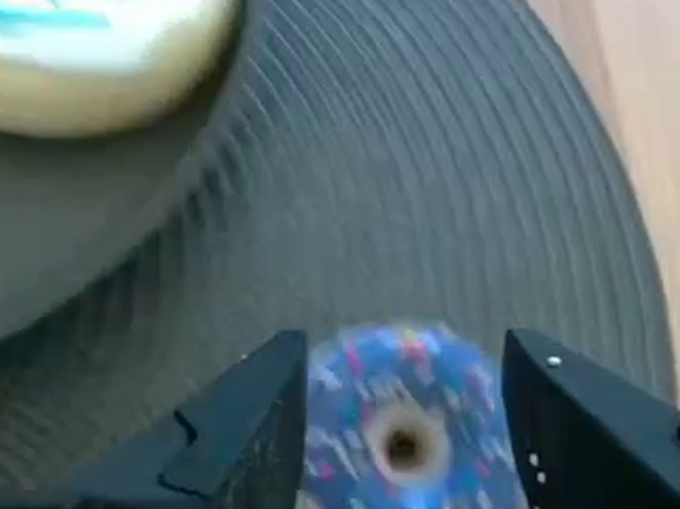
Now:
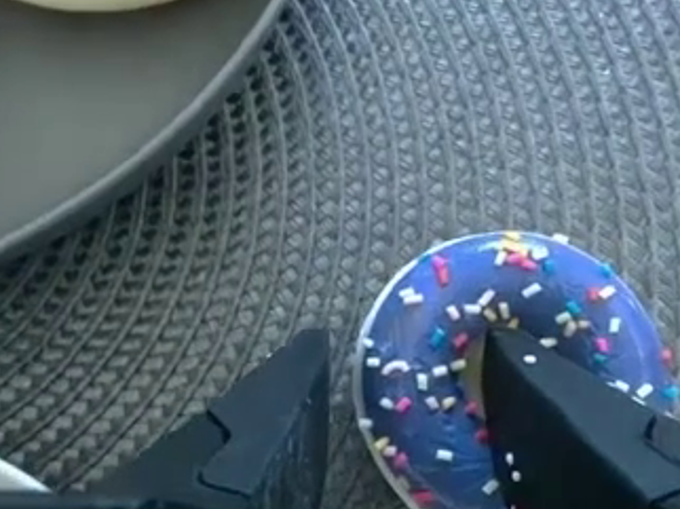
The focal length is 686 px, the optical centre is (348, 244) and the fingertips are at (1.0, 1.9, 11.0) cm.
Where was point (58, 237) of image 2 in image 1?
[18, 334]
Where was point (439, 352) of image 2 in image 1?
[354, 428]
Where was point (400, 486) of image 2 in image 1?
out of view
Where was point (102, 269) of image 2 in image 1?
[54, 360]
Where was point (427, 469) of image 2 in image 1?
out of view
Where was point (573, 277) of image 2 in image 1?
[459, 366]
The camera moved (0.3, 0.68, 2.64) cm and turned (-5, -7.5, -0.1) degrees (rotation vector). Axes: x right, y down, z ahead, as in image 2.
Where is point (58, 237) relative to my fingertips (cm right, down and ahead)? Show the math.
Same point in image 1: (18, 334)
Lens distortion: small
Without the rotation = (18, 334) rotated by (5, 7.5, 0.1) degrees = (124, 270)
Disparity in x = 124 - 58 = 66 px
Pixels from centre = 124 - 348 = -224 px
Depth = (focal length * move right - pixels from centre * move ahead) / disparity = (686 * 0.3 - (-224) * 2.64) / 66 = (205.8 - (-591.36)) / 66 = 797.16 / 66 = 12.1 cm
Right of the camera = (x - centre x) * depth / focal length = (58 - 348) * 12.1 / 686 = -5.1 cm
Down from the camera = (y - centre y) * depth / focal length = (237 - 244) * 12.1 / 686 = -0.1 cm
From the fingertips = (right, down, depth) - fingertips = (-5.1, -0.1, 12.1) - (1.0, 1.9, 11.0) = (-6.1, -2.0, 1.1) cm
Between the fingers? no
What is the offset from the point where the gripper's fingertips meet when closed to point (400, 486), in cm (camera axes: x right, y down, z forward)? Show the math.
Same point in image 1: out of view, so can't triangulate
Depth ~ 10.5 cm
Right of the camera = (x - centre x) * depth / focal length = (400 - 348) * 10.5 / 686 = 0.8 cm
Down from the camera = (y - centre y) * depth / focal length = (486 - 244) * 10.5 / 686 = 3.7 cm
From the fingertips = (right, down, depth) - fingertips = (0.8, 3.7, 10.5) - (1.0, 1.9, 11.0) = (-0.2, 1.8, -0.5) cm
Between the fingers? maybe
